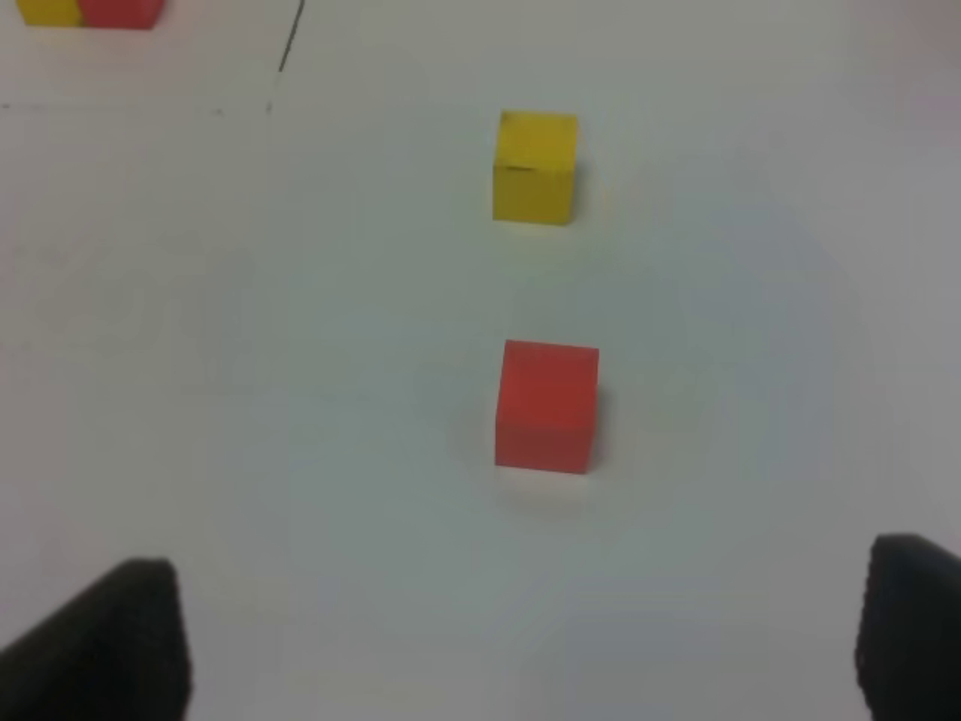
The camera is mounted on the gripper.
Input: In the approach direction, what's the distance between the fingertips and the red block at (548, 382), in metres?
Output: 0.244 m along the approach axis.
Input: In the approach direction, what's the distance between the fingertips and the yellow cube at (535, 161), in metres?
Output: 0.355 m along the approach axis.
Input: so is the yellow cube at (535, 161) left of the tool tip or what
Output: no
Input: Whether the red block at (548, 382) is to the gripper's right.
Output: yes
